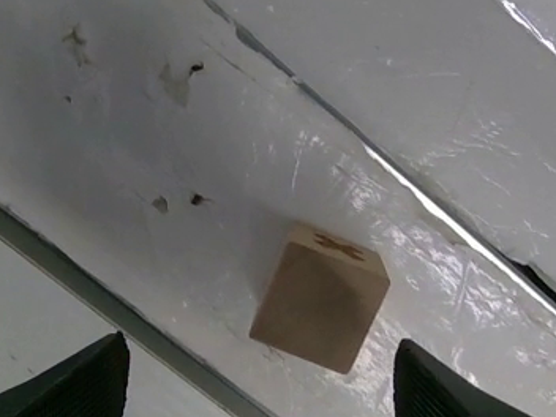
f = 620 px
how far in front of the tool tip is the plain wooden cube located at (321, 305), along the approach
2.0cm
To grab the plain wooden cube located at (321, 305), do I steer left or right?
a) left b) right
b)
